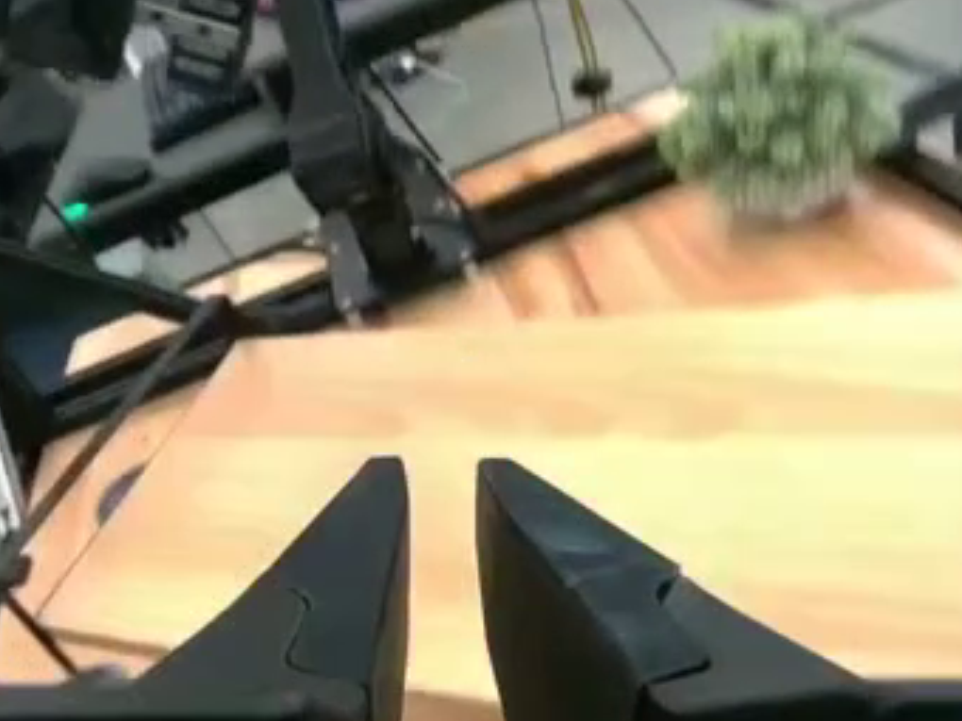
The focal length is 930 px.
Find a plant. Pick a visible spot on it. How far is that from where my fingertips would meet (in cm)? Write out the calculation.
Where the fingertips would meet: pixel (449, 491), depth: about 10.9 cm
Plant: pixel (773, 100), depth: about 58.9 cm
Ahead = object depth - fingertip depth = 58.9 - 10.9 = 48.0 cm
Right of the fingertips: about 25.5 cm
Down from the fingertips: about -16.8 cm
Total distance = sqrt(ahead^2 + right^2 + down^2) = sqrt(48.0^2 + 25.5^2 + (-16.8)^2) = 56.9 cm
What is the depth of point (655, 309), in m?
0.65
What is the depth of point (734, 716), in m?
0.05
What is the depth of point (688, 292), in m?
0.65
